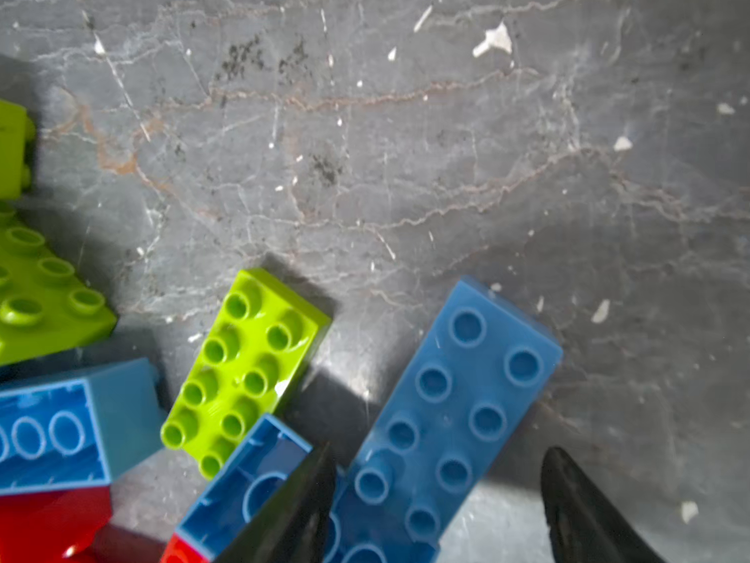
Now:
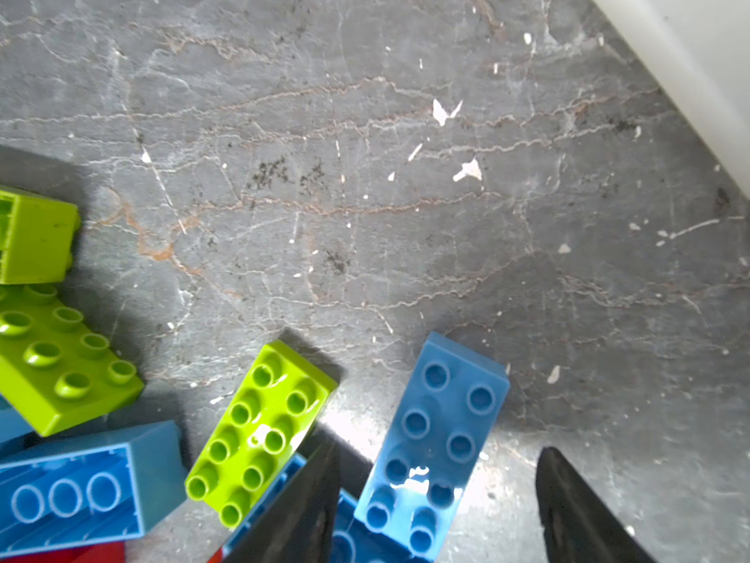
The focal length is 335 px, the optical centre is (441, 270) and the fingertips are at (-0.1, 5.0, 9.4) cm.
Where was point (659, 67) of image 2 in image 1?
out of view
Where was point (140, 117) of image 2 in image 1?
out of view
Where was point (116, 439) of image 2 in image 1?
[77, 375]
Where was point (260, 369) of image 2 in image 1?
[236, 298]
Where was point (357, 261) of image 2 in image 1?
[350, 168]
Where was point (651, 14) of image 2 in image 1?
out of view
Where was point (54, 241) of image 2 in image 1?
[0, 148]
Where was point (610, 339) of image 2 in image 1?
[680, 265]
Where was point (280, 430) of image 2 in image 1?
[262, 371]
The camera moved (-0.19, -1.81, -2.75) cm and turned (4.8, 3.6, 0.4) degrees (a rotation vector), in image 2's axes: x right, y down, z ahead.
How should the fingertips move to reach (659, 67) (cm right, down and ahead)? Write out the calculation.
Match in image 1: out of view, so can't triangulate
Estimated depth ≈ 9.8 cm
Right of the camera ≈ 6.4 cm
Down from the camera ≈ -5.6 cm
Offset = (right, down, depth) − fingertips = (6.4, -5.6, 9.8) − (-0.1, 5.0, 9.4) = (6.5, -10.6, 0.4) cm
If I closed now, would that point be between the fingertips? no
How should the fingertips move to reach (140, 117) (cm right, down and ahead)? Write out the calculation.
Match in image 1: out of view, so can't triangulate
Estimated depth ≈ 14.3 cm
Right of the camera ≈ -12.9 cm
Down from the camera ≈ -6.1 cm
Offset = (right, down, depth) − fingertips = (-12.9, -6.1, 14.3) − (-0.1, 5.0, 9.4) = (-12.8, -11.1, 4.9) cm
If I closed now, would that point be between the fingertips? no
